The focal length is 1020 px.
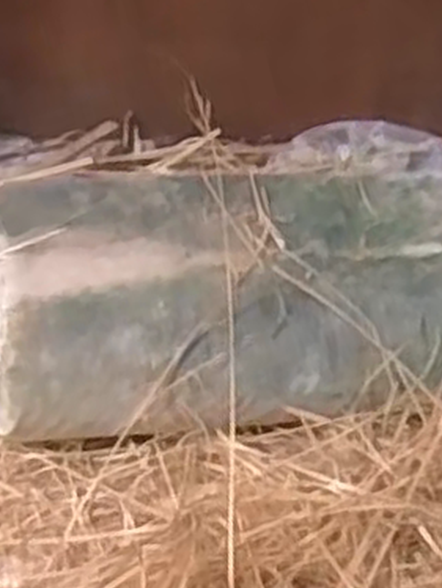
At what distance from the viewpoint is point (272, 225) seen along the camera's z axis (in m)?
1.156

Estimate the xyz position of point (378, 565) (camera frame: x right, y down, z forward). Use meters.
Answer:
(0.139, 0.241, 0.901)

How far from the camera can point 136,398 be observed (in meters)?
0.976

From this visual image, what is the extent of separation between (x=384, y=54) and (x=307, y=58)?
0.096 metres

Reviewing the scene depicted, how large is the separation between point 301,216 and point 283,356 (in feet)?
0.728

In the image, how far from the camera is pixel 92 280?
41.29 inches

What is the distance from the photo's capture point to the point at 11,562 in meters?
0.936

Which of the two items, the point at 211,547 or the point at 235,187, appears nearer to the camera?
the point at 211,547

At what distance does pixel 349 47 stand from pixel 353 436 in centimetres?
52.0

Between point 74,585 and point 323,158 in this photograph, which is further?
point 323,158

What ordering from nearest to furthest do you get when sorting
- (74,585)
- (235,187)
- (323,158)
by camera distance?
(74,585) < (235,187) < (323,158)

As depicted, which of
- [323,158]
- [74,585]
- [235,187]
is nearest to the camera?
[74,585]

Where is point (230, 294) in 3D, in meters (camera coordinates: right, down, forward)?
(0.009, 0.002, 1.032)

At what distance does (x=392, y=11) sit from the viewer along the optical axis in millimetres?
1252

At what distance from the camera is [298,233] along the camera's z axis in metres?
1.154

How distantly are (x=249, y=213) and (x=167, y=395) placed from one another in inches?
10.90

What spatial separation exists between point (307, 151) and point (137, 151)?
0.723ft

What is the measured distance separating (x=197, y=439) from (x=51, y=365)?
162 millimetres

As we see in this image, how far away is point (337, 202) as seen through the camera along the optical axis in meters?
1.196

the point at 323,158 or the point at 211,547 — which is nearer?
the point at 211,547

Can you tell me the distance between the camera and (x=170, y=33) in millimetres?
1251

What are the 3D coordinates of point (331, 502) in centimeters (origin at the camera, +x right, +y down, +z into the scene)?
(9.8, 18.7, 91.1)

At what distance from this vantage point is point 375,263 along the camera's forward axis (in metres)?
1.123
